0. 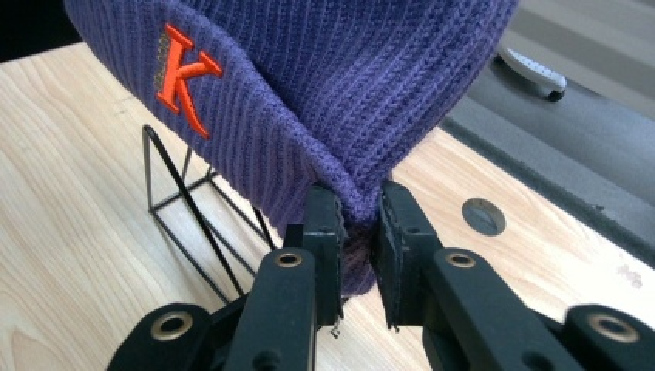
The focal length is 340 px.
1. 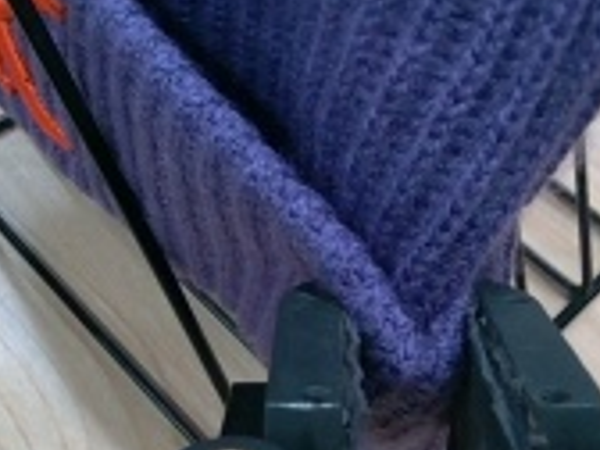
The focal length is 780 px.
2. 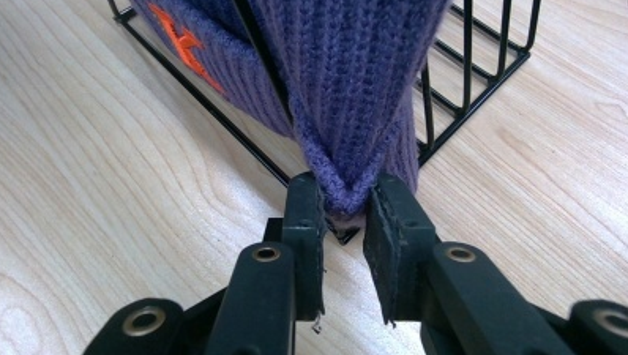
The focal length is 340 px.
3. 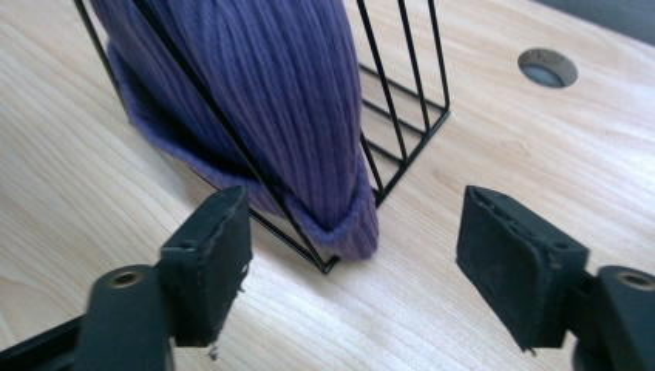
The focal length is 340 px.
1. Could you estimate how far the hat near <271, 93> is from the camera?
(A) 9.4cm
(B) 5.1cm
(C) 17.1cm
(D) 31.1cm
(A)
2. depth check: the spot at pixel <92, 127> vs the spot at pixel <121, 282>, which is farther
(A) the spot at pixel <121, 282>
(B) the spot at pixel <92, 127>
(B)
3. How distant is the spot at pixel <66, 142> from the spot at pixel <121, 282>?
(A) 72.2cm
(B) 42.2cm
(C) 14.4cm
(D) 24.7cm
(D)
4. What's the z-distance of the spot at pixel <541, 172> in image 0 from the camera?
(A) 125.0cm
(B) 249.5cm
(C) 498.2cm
(A)
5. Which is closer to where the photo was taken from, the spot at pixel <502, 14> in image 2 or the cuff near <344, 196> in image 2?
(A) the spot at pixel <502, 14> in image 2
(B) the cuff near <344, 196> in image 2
(B)
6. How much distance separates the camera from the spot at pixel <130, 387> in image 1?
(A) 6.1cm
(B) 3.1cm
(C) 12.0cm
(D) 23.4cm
(D)
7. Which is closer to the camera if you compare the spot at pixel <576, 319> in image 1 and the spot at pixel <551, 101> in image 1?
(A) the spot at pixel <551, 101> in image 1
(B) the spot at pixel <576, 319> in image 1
(A)
